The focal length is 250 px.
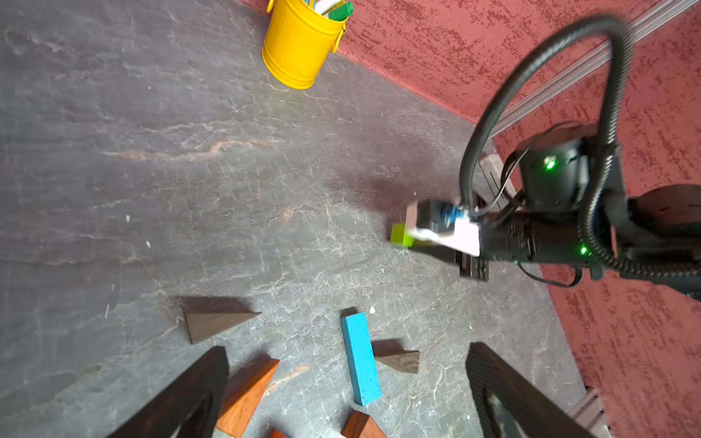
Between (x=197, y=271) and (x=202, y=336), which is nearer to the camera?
(x=202, y=336)

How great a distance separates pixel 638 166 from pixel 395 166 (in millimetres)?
596

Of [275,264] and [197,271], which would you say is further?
[275,264]

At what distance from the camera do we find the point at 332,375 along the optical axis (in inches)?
11.06

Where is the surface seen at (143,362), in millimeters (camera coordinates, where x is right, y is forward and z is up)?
(-169, 203, -112)

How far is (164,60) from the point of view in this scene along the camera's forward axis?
0.992 feet

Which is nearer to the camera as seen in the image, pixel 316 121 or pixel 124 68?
pixel 124 68

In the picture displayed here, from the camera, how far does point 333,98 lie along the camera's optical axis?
45.1 centimetres

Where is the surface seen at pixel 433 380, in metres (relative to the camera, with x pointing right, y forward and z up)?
(0.124, 0.355, -0.220)

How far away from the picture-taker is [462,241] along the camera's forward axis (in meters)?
0.28

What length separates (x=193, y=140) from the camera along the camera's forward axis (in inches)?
11.33

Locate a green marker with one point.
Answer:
(340, 10)

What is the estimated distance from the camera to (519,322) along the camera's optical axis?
1.739ft

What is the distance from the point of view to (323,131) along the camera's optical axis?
408 mm

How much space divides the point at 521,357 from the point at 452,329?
20.6cm

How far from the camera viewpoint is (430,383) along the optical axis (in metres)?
0.35

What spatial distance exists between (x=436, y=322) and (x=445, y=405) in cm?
10.4

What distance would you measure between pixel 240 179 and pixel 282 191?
5.2 cm
